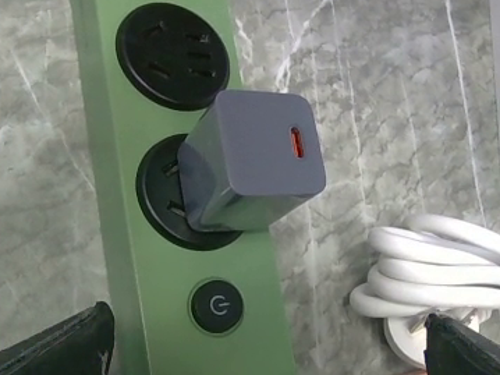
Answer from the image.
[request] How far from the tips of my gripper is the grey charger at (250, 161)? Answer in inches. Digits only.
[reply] 1.8
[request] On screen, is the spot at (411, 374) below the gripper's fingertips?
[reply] yes
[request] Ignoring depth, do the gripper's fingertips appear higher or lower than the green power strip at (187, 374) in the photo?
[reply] higher
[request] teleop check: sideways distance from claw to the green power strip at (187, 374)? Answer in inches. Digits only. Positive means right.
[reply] -0.9
